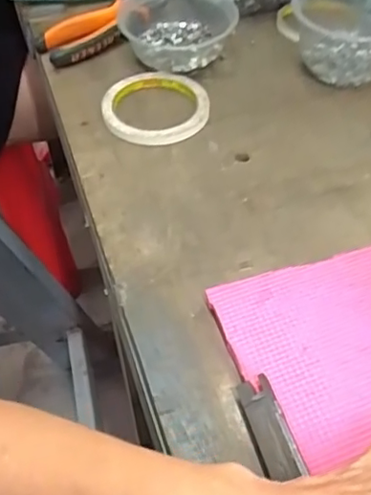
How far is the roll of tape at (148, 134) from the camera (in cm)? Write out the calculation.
Edges: (101, 109), (210, 109)
True size ≈ 10.1 cm
Size in pixels = 210 - 101 = 109 px
Focal length ≈ 590 px
Depth = focal length × true size / size in pixels = 590 × 10.1 / 109 = 54.7 cm
